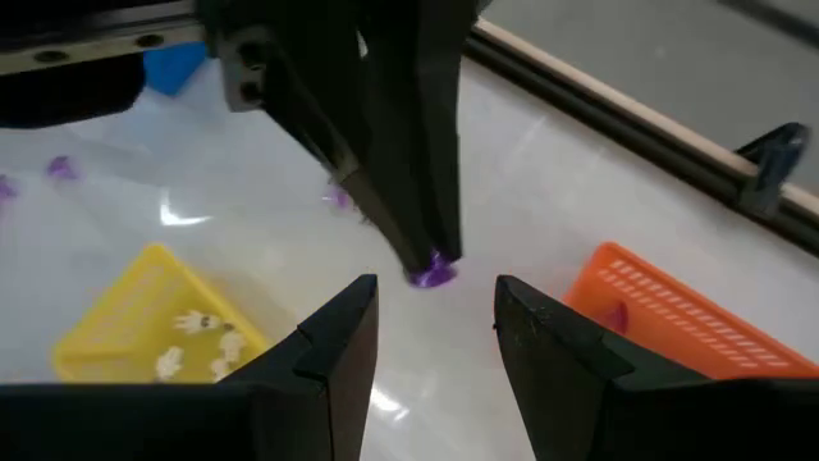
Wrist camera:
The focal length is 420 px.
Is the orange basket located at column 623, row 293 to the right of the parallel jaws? yes
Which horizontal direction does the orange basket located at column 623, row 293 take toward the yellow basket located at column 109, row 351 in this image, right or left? left
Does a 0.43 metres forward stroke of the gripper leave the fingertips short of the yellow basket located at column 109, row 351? no
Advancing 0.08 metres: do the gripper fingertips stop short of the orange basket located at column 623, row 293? yes
